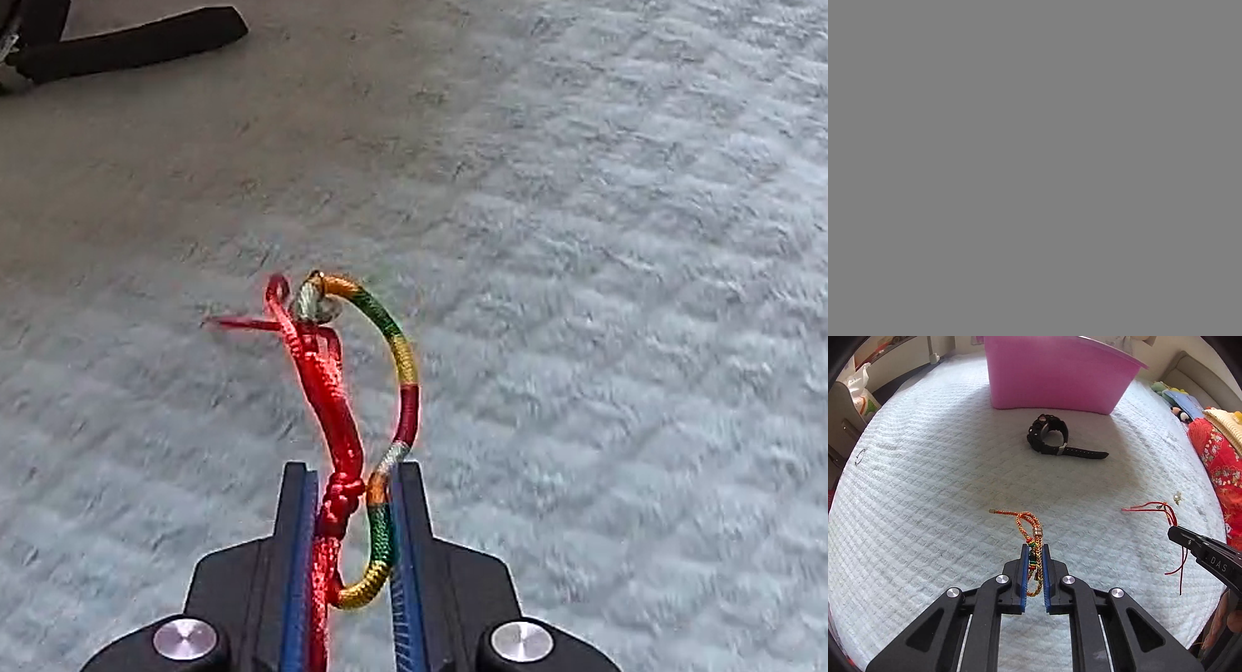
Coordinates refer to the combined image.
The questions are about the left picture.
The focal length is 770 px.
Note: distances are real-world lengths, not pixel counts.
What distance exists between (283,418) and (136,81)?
0.12 meters

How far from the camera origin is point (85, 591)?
17.9 centimetres

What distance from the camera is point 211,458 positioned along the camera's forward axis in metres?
0.19

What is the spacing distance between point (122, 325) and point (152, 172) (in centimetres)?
4.9

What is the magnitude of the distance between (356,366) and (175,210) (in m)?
0.07

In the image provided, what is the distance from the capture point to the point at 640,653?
16.1 centimetres

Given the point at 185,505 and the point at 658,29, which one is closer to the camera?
the point at 185,505

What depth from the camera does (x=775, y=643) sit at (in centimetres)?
15.8

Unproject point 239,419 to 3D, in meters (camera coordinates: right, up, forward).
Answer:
(-0.044, -0.021, 0.190)

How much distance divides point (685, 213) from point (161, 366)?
144mm

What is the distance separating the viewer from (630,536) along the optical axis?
0.559ft

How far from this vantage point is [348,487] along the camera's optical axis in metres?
0.13

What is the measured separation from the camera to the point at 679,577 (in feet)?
0.55

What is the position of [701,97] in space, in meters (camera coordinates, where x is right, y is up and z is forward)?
(0.084, 0.068, 0.204)

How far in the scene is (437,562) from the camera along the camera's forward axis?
0.09m

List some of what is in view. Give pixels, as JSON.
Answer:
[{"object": "red cord bracelet", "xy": [344, 389]}]

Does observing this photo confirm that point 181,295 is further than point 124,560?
Yes
